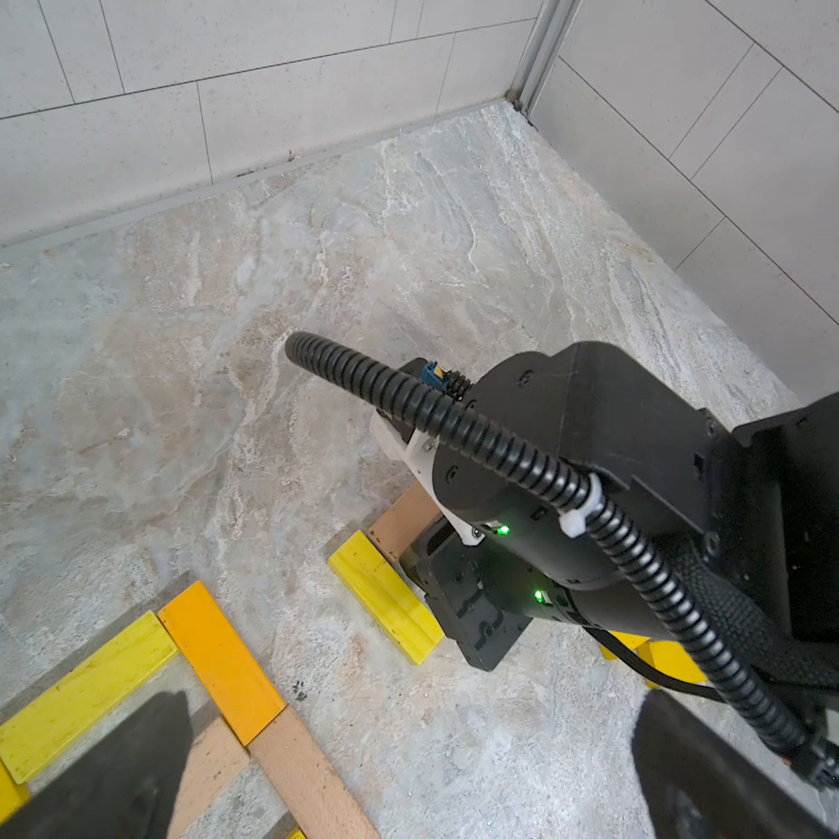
In the eye-in-hand camera, the up/down gap between the gripper's aim and the yellow block at x=36, y=735 is 0.15 m down.
The sideways correction needed to align the end effector with the yellow block at x=36, y=735 is 0.19 m left.
The approach depth from the fingertips to the yellow bar at x=400, y=613 is about 0.17 m.
The sideways correction needed to align the end effector with the orange block at x=246, y=697 is 0.09 m left.
The axial distance from the jaws to the yellow block at x=36, y=735 is 0.09 m.
